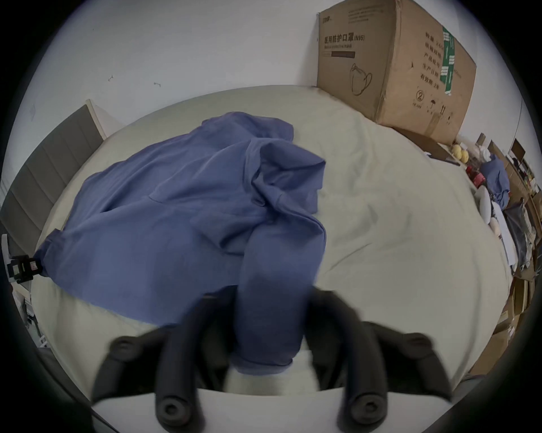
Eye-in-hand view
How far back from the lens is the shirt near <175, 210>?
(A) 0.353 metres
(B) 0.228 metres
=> (B) 0.228 metres
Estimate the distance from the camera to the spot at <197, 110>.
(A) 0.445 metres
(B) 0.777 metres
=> (A) 0.445 metres
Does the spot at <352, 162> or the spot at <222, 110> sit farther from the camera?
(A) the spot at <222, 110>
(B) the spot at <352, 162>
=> (A) the spot at <222, 110>
